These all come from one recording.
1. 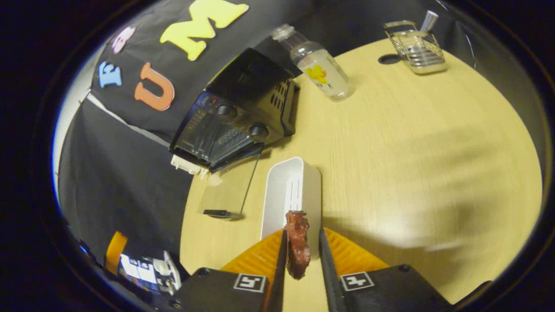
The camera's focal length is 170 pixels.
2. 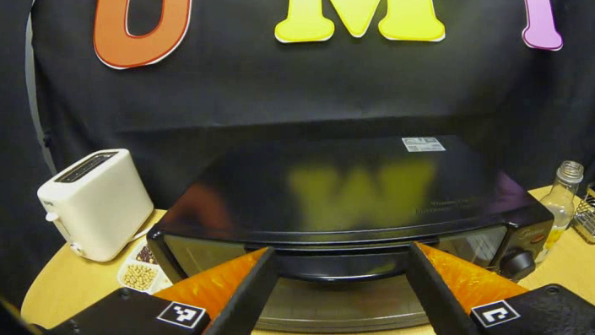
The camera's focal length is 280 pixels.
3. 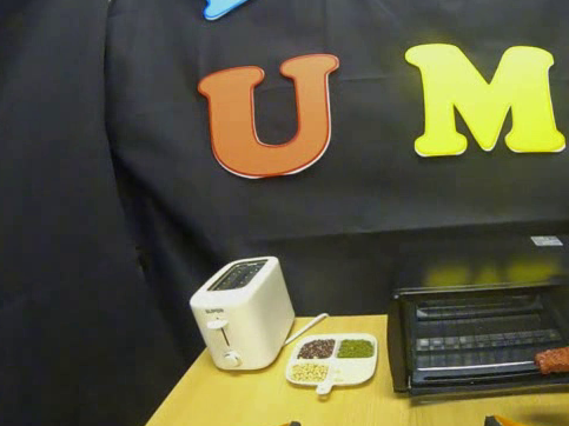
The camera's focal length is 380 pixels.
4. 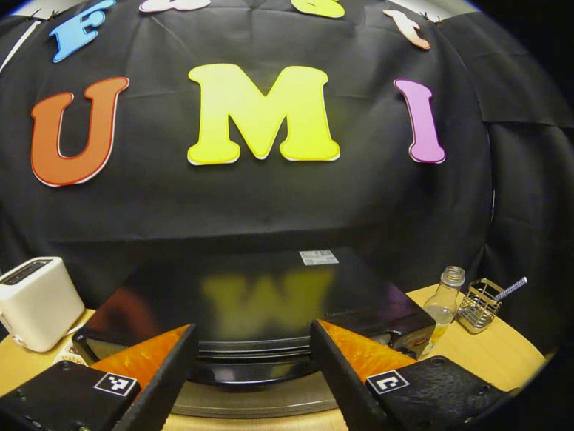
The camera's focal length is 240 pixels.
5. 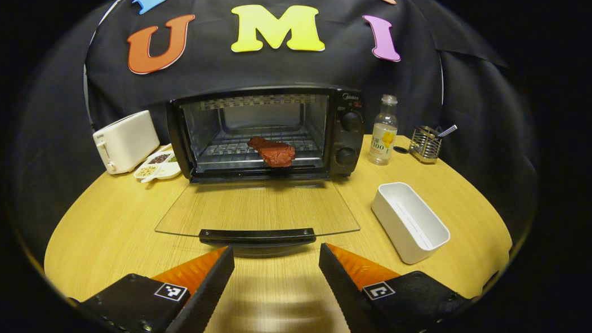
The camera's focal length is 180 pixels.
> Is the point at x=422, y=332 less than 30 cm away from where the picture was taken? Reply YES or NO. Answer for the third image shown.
NO
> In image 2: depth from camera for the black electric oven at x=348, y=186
about 21.9 cm
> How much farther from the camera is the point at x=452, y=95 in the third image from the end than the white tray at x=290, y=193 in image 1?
46.9 cm
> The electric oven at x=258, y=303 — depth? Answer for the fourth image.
about 19.5 cm
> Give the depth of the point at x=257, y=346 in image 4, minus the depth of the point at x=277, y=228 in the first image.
-6.1 cm
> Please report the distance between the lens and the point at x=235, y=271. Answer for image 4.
about 26.2 cm
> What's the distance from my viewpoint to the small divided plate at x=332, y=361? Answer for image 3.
about 56.5 cm
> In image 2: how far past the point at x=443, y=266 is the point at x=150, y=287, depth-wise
about 20.3 cm
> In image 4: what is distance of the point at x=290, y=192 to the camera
about 50.2 cm
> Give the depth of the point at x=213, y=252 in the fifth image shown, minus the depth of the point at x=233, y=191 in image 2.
-11.5 cm
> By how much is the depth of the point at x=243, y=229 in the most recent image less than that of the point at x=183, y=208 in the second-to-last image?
21.7 cm
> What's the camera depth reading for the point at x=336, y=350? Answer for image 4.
about 9.9 cm
